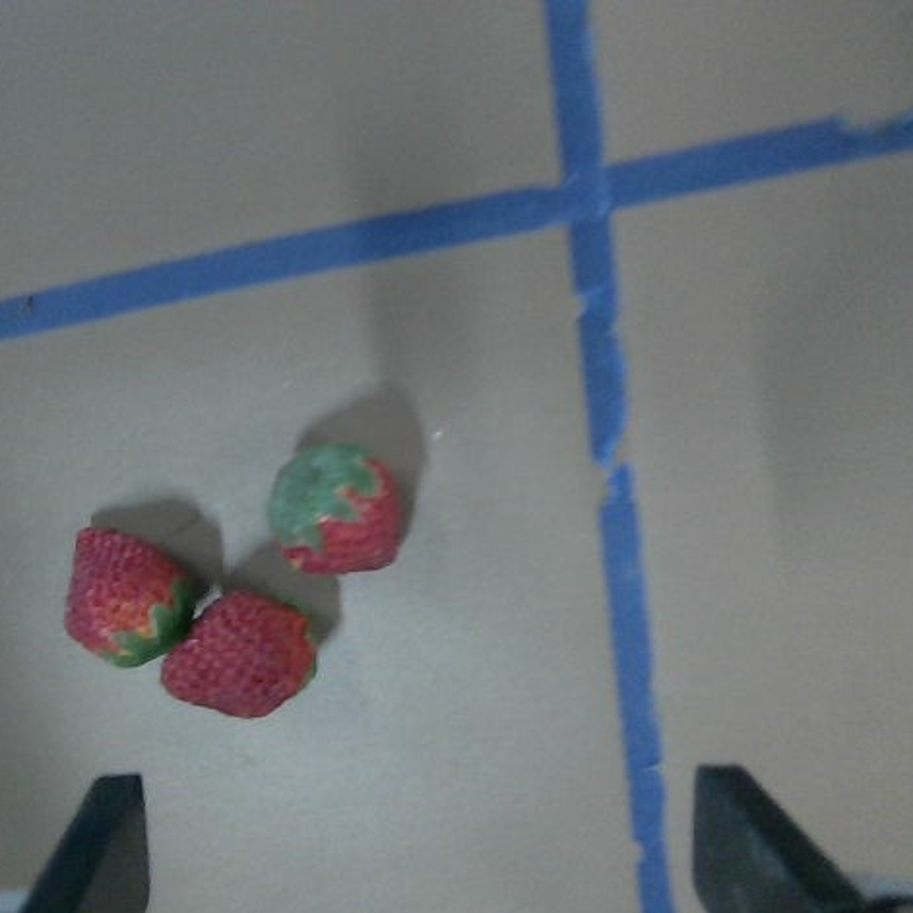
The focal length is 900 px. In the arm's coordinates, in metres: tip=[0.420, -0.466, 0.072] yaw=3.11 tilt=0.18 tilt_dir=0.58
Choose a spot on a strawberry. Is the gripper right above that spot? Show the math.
Strawberry: at (247, 658)
Where the gripper would land: (439, 626)
Offset right in the picture ≈ -0.044 m
Offset up in the picture ≈ 0.002 m
Picture right, in the arm's axes = (cos(yaw), sin(yaw)) = (cos(3.11), sin(3.11)) = (-1.000, 0.032)
Picture up, in the arm's axes = (-sin(yaw), cos(yaw)) = (-0.032, -1.000)
Move = offset right × picture right + offset up × picture up = -0.044 × (-1.000, 0.032) + 0.002 × (-0.032, -1.000) = (0.044, -0.003) m
New position = tip + move = (0.420, -0.466) + (0.044, -0.003) = (0.464, -0.469) m
Length of the move = √(0.044² + (-0.003)²) = 0.044 m
Lined up (within 0.02 m)? 0.044 ≥ 0.02, so no
